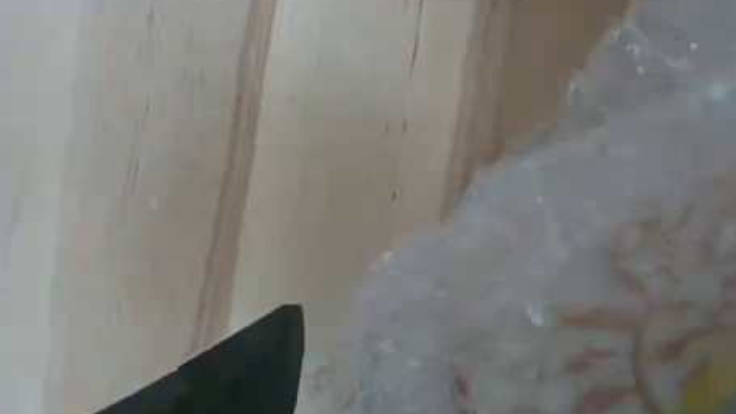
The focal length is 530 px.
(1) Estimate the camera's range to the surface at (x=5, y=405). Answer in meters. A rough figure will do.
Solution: 0.13 meters
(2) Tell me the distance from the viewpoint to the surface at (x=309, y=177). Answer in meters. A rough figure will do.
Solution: 0.13 meters
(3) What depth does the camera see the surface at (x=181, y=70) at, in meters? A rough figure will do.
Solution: 0.13 meters
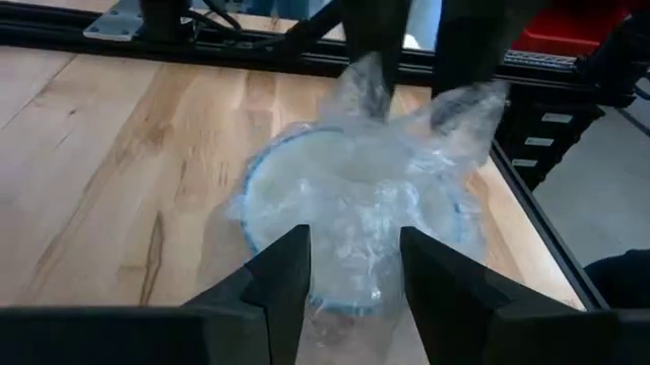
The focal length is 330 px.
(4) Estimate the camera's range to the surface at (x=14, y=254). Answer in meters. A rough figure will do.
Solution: 0.19 meters
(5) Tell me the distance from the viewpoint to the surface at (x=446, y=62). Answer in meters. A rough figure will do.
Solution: 0.14 meters
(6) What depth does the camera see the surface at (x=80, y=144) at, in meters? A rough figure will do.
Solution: 0.26 meters
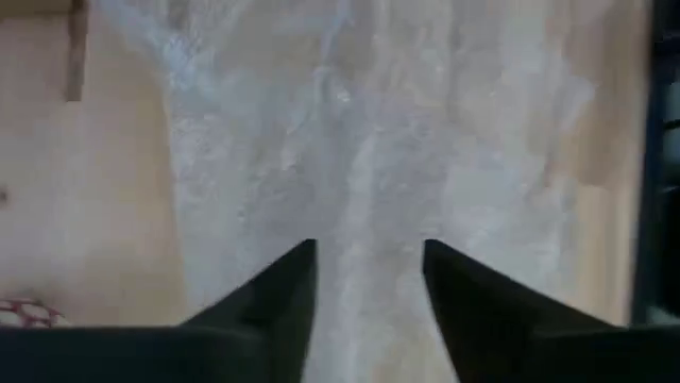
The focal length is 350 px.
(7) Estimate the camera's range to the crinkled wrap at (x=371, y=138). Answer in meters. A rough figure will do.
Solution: 0.21 meters
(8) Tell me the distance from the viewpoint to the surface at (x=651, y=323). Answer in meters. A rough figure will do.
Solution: 0.23 meters
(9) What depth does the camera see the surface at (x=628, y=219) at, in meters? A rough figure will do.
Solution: 0.23 meters
